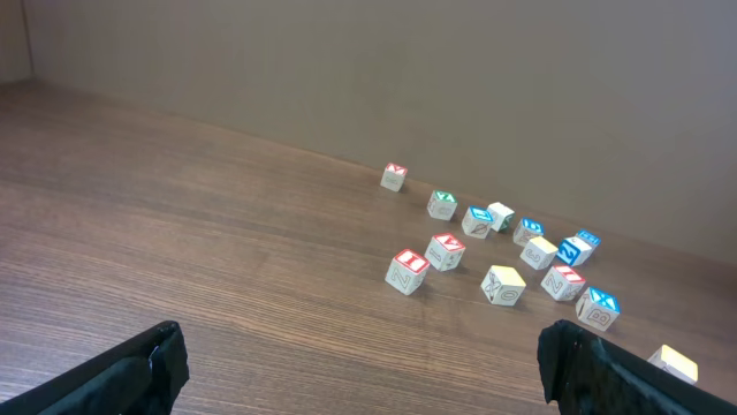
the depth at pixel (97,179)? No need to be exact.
That's 40 cm.
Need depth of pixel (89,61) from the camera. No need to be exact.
Somewhere near 57 cm.
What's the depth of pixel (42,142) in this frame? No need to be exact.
The camera is 44 cm from pixel (42,142).
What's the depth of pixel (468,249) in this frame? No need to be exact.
Roughly 48 cm.
